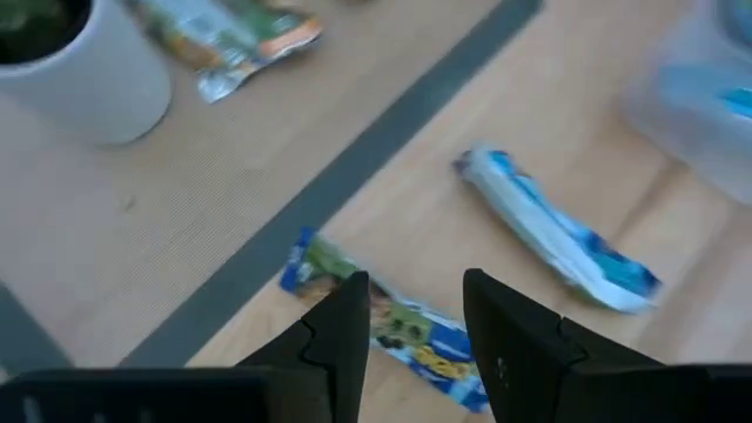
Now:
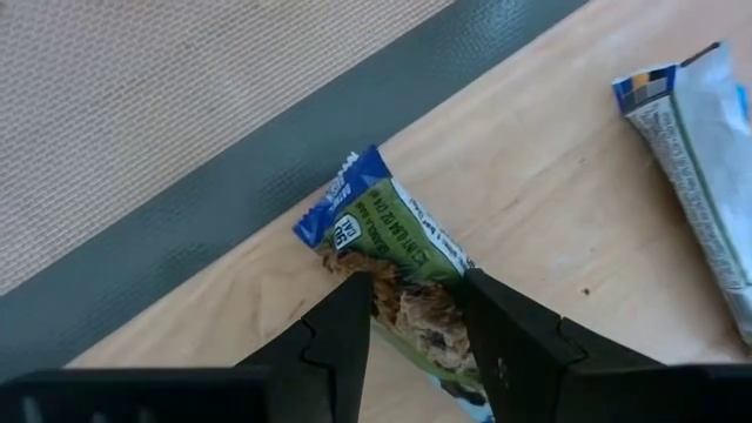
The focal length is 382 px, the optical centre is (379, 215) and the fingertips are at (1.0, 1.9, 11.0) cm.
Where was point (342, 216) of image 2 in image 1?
[302, 265]
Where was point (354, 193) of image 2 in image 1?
[304, 250]
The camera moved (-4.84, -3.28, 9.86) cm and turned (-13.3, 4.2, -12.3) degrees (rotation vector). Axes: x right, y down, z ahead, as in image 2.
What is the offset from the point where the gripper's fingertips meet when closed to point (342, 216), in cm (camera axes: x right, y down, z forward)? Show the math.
Match in image 1: (302, 265)
Lens distortion: small
Corrected for the turn = (302, 265) rotated by (13.3, -4.2, 12.3) degrees = (273, 156)
Shift in x = 273 - 342 = -69 px
Pixels from centre = 273 - 379 = -106 px
Depth = (focal length × move right - pixels from centre × move ahead) / shift = (382 × (-4.84) - (-106) × 9.86) / (-69) = (-1848.88 - (-1045.16)) / (-69) = -803.72 / (-69) = 11.6 cm
Right of the camera = (x - centre x) × depth / focal length = (342 - 379) × 11.6 / 382 = -1.1 cm
Down from the camera = (y - centre y) × depth / focal length = (216 - 215) × 11.6 / 382 = 0.0 cm
Offset = (right, down, depth) - fingertips = (-1.1, 0.0, 11.6) - (1.0, 1.9, 11.0) = (-2.1, -1.9, 0.6) cm
Between the fingers? maybe
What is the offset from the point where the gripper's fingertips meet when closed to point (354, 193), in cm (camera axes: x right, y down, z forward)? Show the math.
Match in image 1: (304, 250)
Lens distortion: small
Corrected for the turn = (304, 250) rotated by (13.3, -4.2, 12.3) degrees = (277, 141)
Shift in x = 277 - 354 = -77 px
Pixels from centre = 277 - 379 = -102 px
Depth = (focal length × move right - pixels from centre × move ahead) / shift = (382 × (-4.84) - (-102) × 9.86) / (-77) = (-1848.88 - (-1005.72)) / (-77) = -843.16 / (-77) = 11.0 cm
Right of the camera = (x - centre x) × depth / focal length = (354 - 379) × 11.0 / 382 = -0.7 cm
Down from the camera = (y - centre y) × depth / focal length = (193 - 215) × 11.0 / 382 = -0.6 cm
Offset = (right, down, depth) - fingertips = (-0.7, -0.6, 11.0) - (1.0, 1.9, 11.0) = (-1.7, -2.5, 0.0) cm
Between the fingers? no
